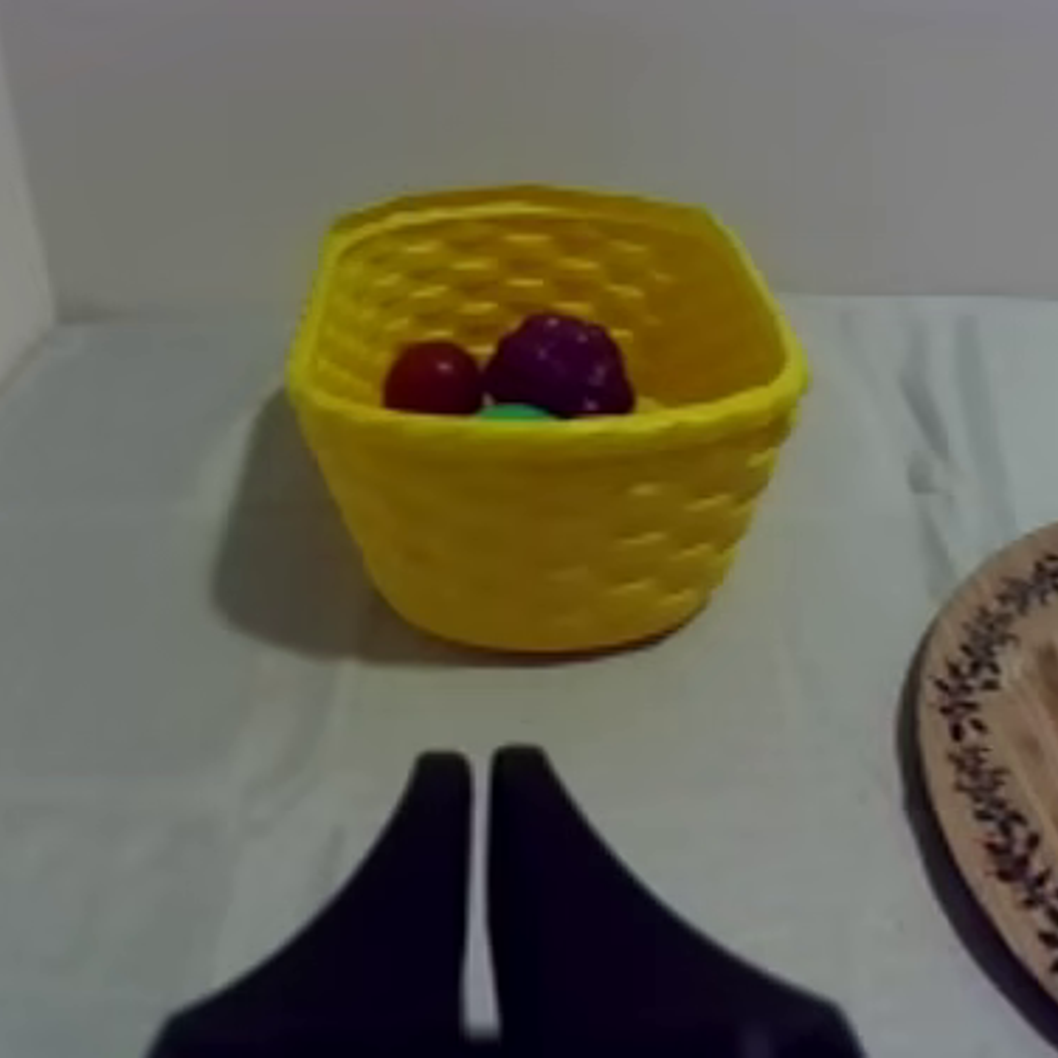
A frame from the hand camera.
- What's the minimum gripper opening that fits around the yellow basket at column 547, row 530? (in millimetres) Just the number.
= 173
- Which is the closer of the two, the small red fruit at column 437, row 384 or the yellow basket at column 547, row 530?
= yellow basket
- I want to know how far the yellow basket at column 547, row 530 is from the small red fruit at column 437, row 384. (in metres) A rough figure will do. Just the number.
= 0.16
